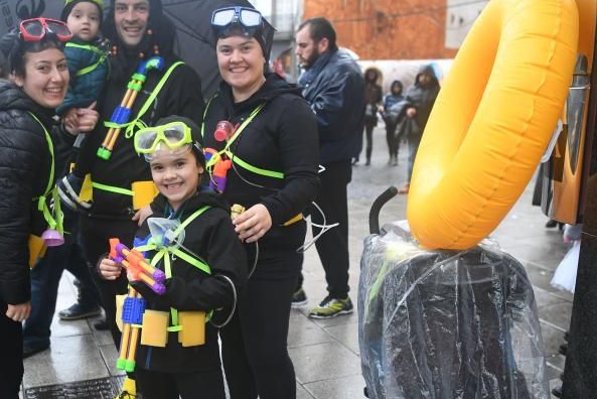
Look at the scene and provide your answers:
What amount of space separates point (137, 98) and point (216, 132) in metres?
0.47

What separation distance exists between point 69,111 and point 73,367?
1.95m

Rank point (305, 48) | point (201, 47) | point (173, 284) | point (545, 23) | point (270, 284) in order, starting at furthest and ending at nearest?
point (305, 48) > point (201, 47) > point (270, 284) > point (173, 284) > point (545, 23)

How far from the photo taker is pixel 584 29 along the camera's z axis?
7.76ft

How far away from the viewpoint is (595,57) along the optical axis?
2222 millimetres

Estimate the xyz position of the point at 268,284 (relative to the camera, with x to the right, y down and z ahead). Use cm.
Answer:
(-14, 38, 301)

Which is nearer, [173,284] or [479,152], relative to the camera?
[479,152]

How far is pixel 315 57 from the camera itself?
221 inches

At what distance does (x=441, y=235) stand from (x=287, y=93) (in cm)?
117

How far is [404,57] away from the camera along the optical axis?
1672 inches

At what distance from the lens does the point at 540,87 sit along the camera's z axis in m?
1.92

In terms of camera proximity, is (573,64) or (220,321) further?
(220,321)

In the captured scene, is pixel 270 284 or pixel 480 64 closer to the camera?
pixel 480 64

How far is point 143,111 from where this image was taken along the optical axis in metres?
3.19

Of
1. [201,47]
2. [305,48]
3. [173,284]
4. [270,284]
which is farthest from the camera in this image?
[305,48]

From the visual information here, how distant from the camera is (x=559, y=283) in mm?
4132

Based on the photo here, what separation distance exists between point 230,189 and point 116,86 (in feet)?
2.66

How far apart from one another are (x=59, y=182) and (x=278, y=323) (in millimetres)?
1352

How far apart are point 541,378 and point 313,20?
4.03 m

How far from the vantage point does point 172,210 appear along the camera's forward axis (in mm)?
2630

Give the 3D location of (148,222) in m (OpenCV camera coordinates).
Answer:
(-0.56, 0.08, 2.50)

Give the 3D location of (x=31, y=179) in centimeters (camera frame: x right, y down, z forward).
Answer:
(-102, -8, 258)

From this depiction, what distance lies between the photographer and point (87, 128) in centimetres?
321
